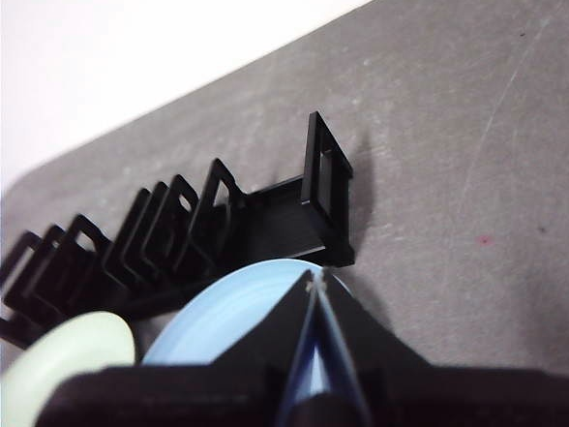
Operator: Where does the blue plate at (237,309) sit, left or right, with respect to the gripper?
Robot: left
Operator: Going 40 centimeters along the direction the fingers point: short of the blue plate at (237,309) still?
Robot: no
